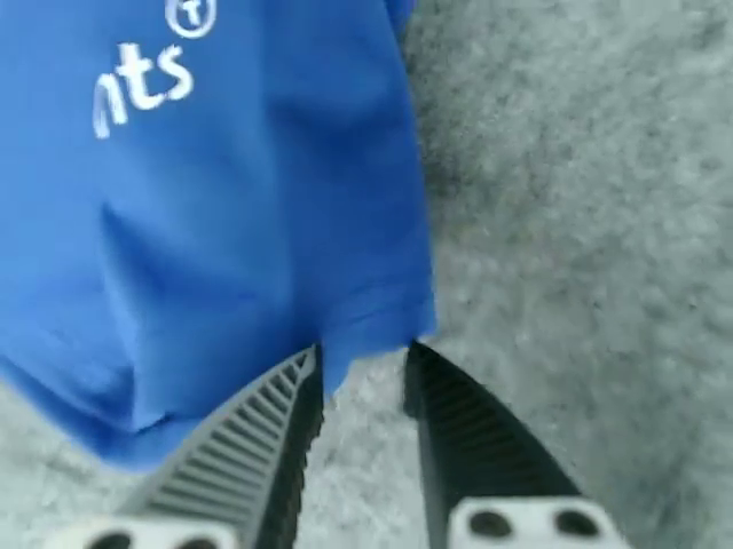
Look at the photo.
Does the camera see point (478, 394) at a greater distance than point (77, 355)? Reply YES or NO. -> NO
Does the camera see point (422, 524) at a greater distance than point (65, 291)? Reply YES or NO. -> YES
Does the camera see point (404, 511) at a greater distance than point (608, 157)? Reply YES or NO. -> YES
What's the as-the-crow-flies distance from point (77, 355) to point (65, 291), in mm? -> roughly 21 millimetres
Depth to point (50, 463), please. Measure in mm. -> 191 millimetres.
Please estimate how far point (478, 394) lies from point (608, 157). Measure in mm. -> Roughly 82 millimetres in a straight line.
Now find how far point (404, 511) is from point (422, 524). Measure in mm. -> They're about 8 millimetres apart.
